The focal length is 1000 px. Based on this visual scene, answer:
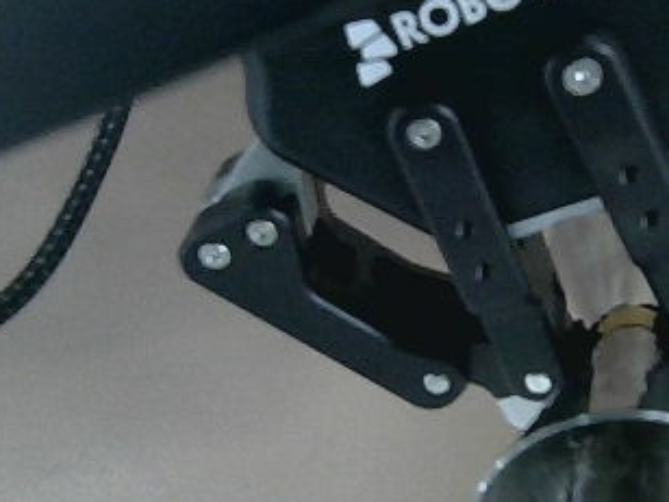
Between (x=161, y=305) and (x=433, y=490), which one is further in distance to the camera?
(x=161, y=305)

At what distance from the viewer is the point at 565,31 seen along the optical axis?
0.458 feet

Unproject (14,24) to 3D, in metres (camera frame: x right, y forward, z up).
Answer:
(-0.021, 0.068, 0.015)

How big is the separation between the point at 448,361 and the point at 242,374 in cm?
17.8

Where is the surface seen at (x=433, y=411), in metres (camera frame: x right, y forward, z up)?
(0.032, 0.328, -0.053)

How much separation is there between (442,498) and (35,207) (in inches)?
6.83

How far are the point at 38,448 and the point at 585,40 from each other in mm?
289

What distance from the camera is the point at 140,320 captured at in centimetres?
35.5

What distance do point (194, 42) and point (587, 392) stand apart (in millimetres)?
104

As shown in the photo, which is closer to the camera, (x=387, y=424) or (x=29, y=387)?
(x=387, y=424)

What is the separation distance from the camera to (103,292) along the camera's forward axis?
0.36m

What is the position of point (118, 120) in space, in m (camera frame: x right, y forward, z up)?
(-0.041, 0.199, 0.025)

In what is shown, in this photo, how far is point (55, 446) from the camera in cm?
36.7

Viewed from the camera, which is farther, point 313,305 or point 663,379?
point 313,305

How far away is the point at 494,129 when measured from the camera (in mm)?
150

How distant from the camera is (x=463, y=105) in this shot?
14.8 cm

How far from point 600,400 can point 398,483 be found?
0.648 feet

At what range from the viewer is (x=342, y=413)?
1.104 ft

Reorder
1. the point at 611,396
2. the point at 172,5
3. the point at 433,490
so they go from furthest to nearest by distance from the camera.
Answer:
1. the point at 433,490
2. the point at 611,396
3. the point at 172,5

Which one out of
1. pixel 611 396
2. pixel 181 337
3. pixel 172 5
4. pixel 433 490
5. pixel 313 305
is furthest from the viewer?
pixel 181 337

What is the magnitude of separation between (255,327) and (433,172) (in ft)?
0.66

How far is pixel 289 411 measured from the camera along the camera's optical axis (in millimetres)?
342

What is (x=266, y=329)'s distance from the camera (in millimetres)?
342
